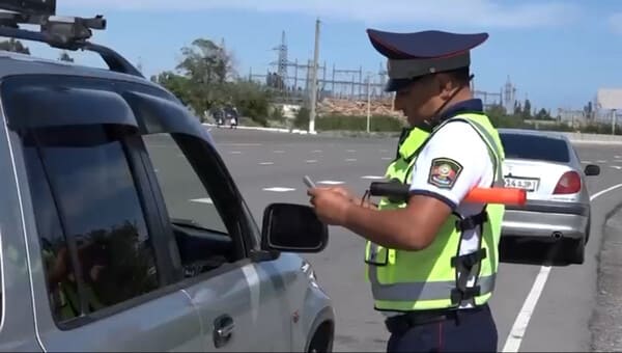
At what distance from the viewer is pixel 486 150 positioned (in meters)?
3.20

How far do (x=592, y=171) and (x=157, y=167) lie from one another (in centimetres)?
1261

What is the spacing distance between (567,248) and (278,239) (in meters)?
9.91

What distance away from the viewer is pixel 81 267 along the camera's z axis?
9.95ft

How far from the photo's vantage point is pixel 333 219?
3.08 meters

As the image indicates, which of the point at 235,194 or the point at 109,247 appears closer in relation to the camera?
the point at 109,247

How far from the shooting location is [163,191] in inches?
146

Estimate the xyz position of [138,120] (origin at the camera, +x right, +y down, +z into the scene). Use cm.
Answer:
(-54, -17, 348)

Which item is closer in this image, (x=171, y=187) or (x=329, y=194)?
(x=329, y=194)

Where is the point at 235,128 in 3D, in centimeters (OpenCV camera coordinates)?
(-432, -277, 6384)

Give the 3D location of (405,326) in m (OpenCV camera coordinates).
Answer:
(0.29, 0.45, 3.36)

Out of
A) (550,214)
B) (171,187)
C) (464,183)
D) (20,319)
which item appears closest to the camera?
(20,319)

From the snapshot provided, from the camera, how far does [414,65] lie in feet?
10.5

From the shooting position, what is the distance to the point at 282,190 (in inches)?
798

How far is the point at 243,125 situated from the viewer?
252ft

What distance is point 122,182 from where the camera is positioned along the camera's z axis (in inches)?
132

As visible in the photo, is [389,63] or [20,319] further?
[389,63]

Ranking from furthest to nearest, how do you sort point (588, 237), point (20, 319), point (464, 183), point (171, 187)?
1. point (588, 237)
2. point (171, 187)
3. point (464, 183)
4. point (20, 319)

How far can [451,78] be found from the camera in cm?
326

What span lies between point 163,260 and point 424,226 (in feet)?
3.06

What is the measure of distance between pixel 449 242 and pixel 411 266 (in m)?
0.13

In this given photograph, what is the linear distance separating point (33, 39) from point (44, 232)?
35.7 inches

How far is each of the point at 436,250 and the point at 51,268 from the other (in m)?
1.09
